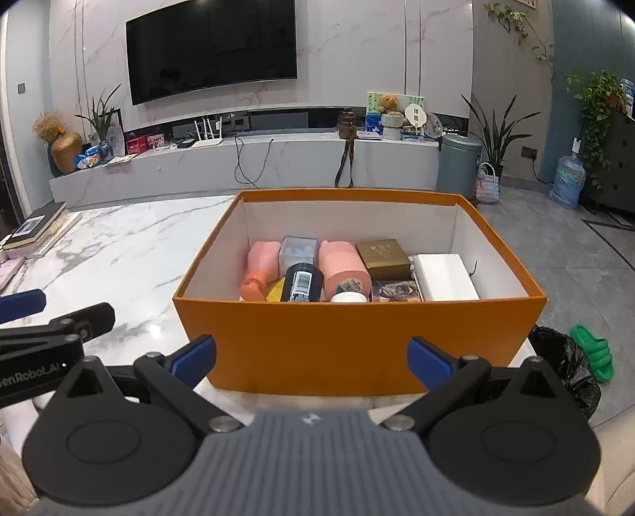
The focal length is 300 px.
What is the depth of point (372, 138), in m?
1.71
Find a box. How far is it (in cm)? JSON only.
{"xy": [272, 348], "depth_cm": 22.2}
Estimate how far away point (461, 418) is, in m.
0.05
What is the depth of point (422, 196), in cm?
36.5
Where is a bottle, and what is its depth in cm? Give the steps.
Position in the image: (263, 253)
Edges: (247, 268), (278, 274)
Size in the image = sqrt((278 - 247)^2 + (274 - 268)^2) = 32 px
True size: about 4.2 cm
Distance = focal length * true size / size in the image = 300 * 4.2 / 32 = 39.4 cm
